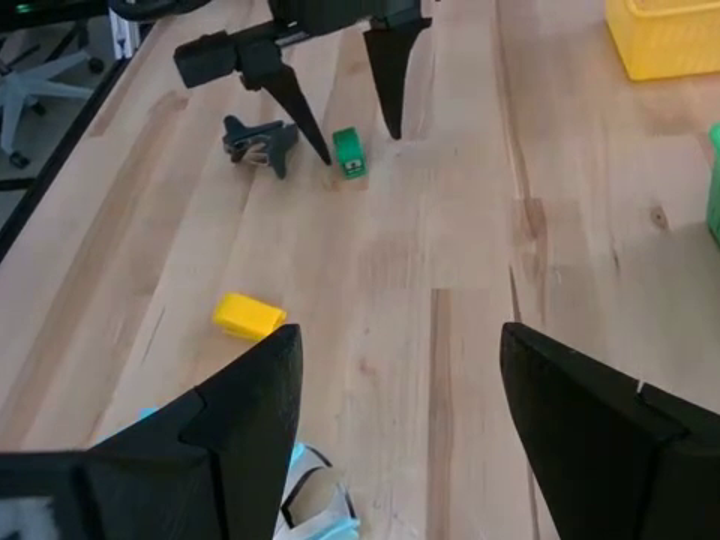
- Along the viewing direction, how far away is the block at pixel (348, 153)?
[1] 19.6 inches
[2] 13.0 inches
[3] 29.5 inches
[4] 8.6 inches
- [2] 13.0 inches
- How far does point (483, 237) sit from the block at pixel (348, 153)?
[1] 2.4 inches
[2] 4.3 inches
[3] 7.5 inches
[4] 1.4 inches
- [2] 4.3 inches
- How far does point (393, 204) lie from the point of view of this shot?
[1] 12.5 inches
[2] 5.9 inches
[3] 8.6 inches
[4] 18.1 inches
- [1] 12.5 inches
